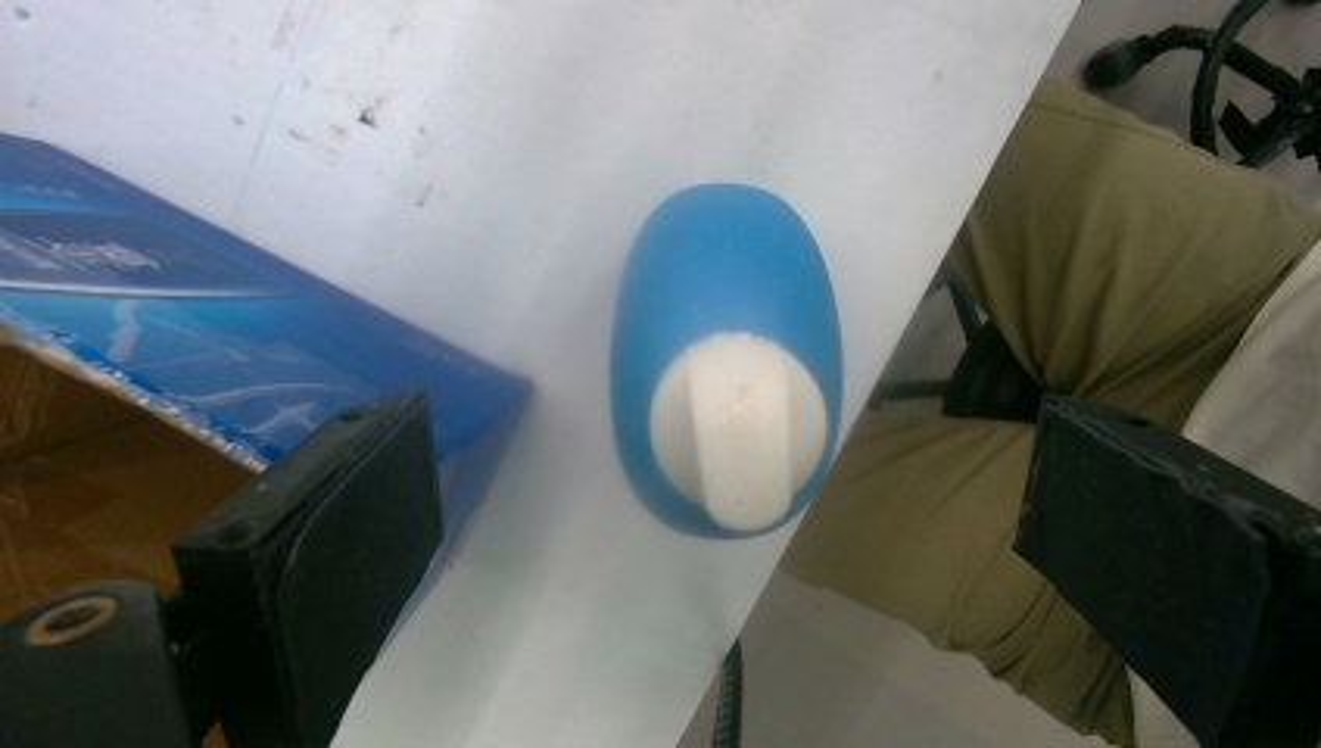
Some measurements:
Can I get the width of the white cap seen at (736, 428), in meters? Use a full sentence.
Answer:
The real width of the white cap seen at (736, 428) is roughly 0.032 meters.
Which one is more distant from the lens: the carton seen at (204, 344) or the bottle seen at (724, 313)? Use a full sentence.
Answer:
Of the carton seen at (204, 344) and the bottle seen at (724, 313), the one farther from the camera is the carton.
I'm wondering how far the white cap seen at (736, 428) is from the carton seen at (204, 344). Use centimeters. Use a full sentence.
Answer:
The real-world distance between the carton seen at (204, 344) and the white cap seen at (736, 428) is approximately 15.5 centimeters.
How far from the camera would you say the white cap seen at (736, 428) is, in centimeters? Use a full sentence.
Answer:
The z-distance from the camera to the white cap seen at (736, 428) is 11.6 centimeters.
